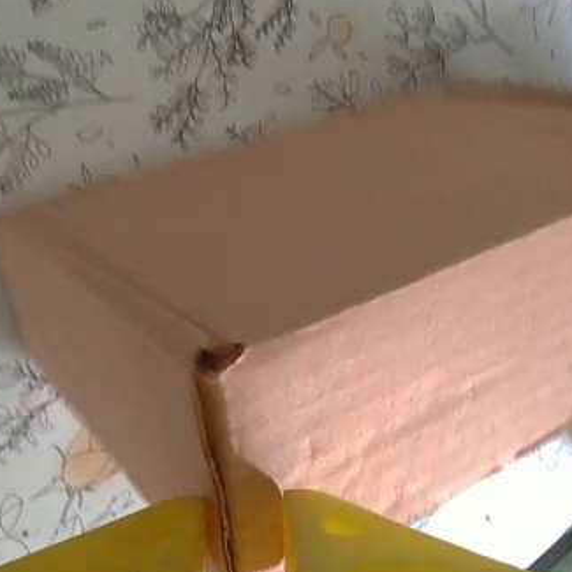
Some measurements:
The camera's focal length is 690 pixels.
**My camera shows the paper box @ <361, 305>; should I move up or down in this frame to point straight at it?**
Up, in its own frame.

**Tell me whether the jaws would still fall short of the paper box @ <361, 305> once pushed 2.7 cm along their axis. Reply YES or NO.**
NO.

**Looking at the image, is the paper box @ <361, 305> situated on the gripper's left or right?**
Should be right.

